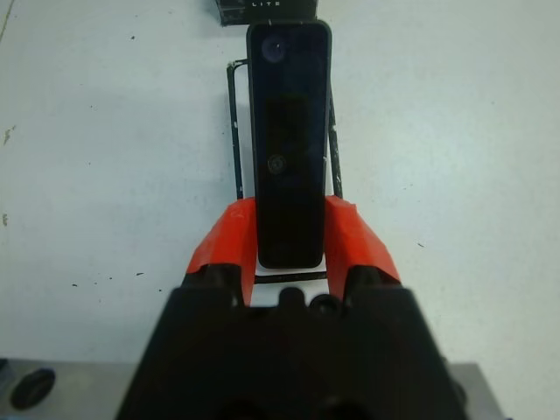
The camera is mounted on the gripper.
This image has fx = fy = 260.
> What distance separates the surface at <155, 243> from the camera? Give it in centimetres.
14.1 centimetres, roughly.
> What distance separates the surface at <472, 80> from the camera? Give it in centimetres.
14.6 centimetres, roughly.
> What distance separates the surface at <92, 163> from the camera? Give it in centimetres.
14.3 centimetres, roughly.
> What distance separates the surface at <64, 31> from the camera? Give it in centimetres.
14.6 centimetres, roughly.
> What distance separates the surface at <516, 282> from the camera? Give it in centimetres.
14.0 centimetres, roughly.
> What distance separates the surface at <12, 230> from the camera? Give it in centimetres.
14.1 centimetres, roughly.
